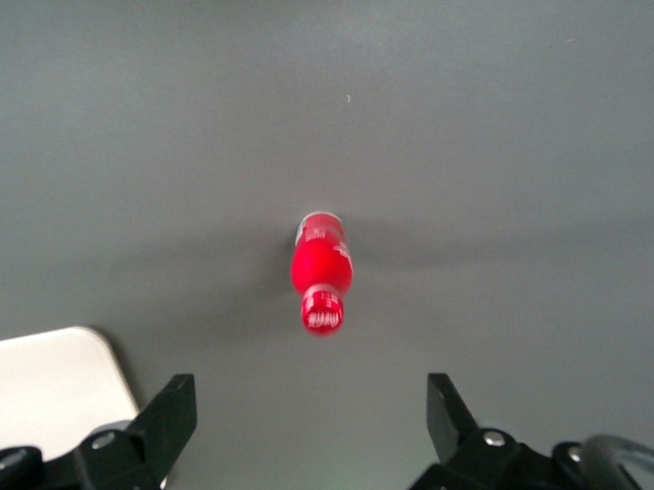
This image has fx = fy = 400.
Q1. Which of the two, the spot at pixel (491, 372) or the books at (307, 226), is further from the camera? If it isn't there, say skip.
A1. skip

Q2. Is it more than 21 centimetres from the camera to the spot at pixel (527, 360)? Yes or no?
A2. Yes.

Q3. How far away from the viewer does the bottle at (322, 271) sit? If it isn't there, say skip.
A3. Approx. 28.7 centimetres.

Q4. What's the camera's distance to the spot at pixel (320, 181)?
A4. Approx. 41.9 centimetres.

